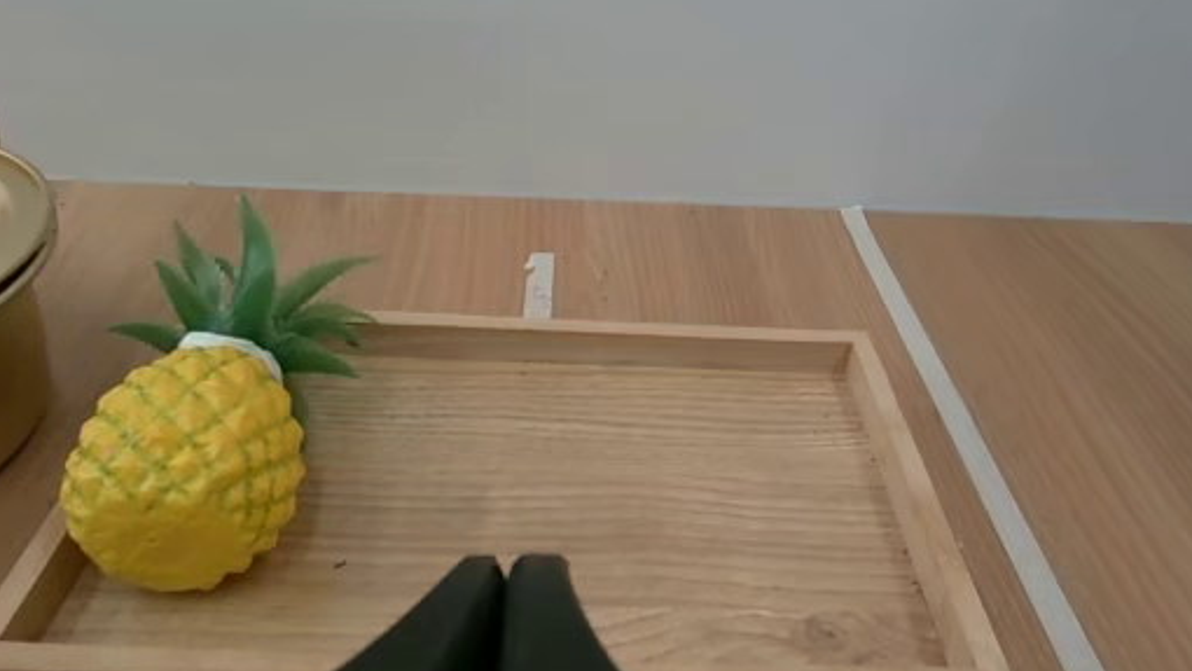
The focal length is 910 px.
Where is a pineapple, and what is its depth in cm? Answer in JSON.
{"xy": [183, 464], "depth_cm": 22.0}
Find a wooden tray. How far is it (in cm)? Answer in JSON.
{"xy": [730, 487], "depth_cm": 29.8}
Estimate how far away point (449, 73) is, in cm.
43.7
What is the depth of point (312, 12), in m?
0.42
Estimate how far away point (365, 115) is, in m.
0.45
